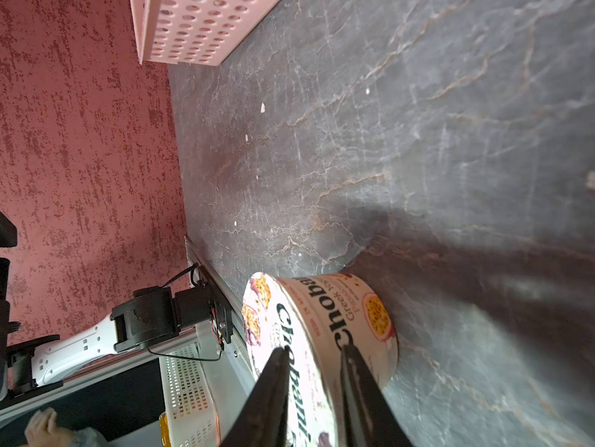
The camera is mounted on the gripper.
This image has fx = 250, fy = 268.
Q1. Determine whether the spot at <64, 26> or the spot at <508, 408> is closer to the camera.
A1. The spot at <508, 408>.

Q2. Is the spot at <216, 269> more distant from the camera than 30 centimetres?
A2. Yes.

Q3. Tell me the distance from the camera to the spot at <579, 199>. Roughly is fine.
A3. 7 centimetres.

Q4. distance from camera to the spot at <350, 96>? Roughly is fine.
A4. 14 centimetres.

